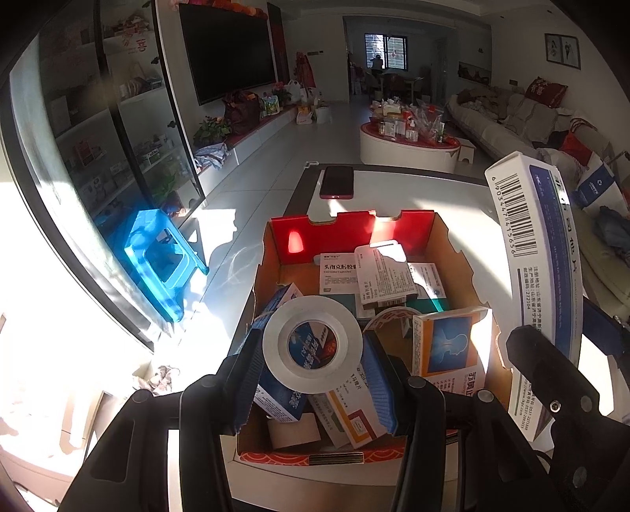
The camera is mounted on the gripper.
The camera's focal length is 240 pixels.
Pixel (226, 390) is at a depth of 70 millimetres.
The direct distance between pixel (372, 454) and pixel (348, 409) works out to 65 millimetres.
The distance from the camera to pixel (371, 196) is 437 millimetres.
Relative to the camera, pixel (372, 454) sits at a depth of 135 millimetres.
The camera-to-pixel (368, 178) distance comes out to 489 millimetres.
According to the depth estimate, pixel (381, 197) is 433 millimetres from the camera.
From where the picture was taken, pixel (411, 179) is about 492 millimetres away.
